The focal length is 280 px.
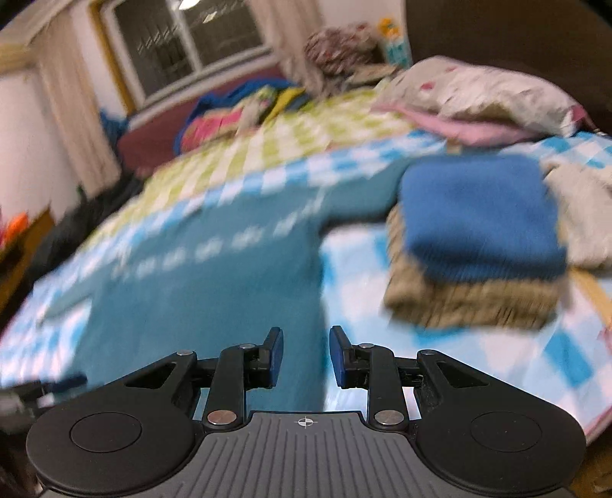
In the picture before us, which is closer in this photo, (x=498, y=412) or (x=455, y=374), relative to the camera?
(x=498, y=412)

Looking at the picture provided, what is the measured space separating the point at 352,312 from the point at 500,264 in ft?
0.494

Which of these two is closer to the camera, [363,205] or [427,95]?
[363,205]

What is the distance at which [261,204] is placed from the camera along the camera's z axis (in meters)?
0.501

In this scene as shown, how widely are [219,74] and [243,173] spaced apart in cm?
179.8

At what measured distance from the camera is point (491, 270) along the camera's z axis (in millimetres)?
207

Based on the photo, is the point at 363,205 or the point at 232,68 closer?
the point at 363,205

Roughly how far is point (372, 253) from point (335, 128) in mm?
634

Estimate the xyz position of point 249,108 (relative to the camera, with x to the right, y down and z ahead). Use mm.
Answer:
(-378, -1035, 1655)

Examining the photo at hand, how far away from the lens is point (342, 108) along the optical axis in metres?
1.044

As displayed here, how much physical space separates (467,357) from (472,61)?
113.5 cm

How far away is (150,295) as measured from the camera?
39.1 centimetres

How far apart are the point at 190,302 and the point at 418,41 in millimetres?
1501

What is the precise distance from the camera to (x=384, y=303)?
25.1 cm

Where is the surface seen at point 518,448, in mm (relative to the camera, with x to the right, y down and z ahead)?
(43, 37, 37)

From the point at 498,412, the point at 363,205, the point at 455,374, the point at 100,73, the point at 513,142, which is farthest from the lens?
the point at 100,73

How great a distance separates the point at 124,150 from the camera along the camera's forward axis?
1991 mm

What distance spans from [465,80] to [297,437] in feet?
2.621

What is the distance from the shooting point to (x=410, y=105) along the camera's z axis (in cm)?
71.0

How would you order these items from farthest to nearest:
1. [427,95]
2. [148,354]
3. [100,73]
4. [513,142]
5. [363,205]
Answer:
1. [100,73]
2. [427,95]
3. [513,142]
4. [363,205]
5. [148,354]

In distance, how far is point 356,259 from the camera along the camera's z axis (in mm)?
340

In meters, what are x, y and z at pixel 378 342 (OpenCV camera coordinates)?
(0.065, 0.070, 0.248)

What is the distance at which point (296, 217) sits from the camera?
0.415m
